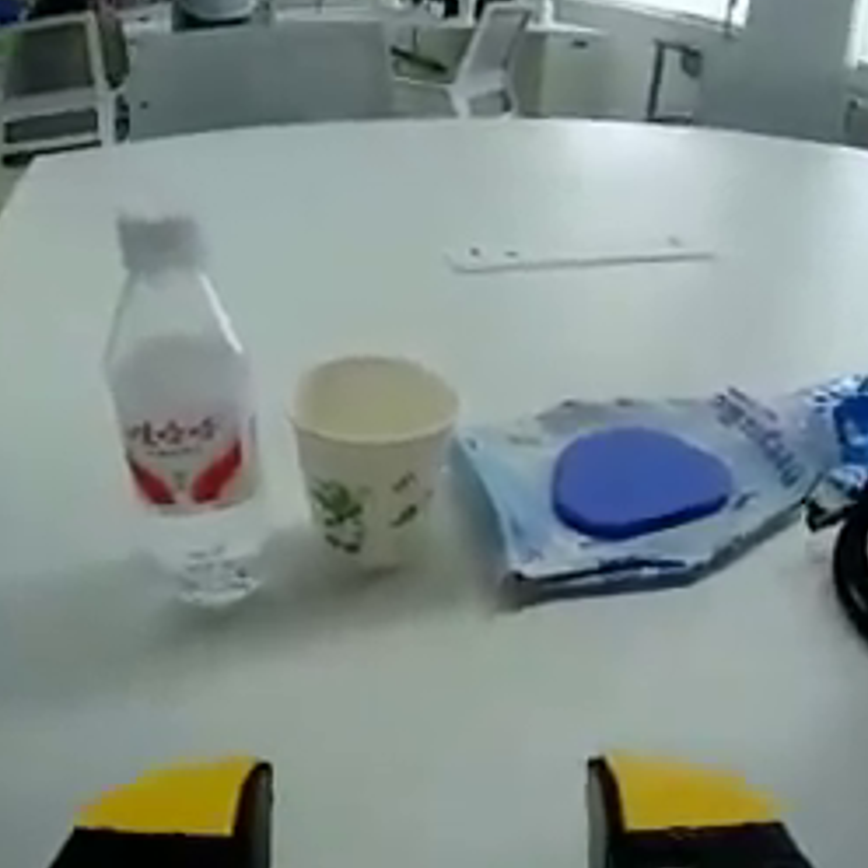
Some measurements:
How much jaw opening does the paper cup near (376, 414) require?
I'd say 0.060 m.
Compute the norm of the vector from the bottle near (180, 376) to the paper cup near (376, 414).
Roughly 0.110 m in a straight line.
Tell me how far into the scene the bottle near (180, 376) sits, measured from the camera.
Close to 0.245 m.
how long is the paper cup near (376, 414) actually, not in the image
Maybe 0.088 m.
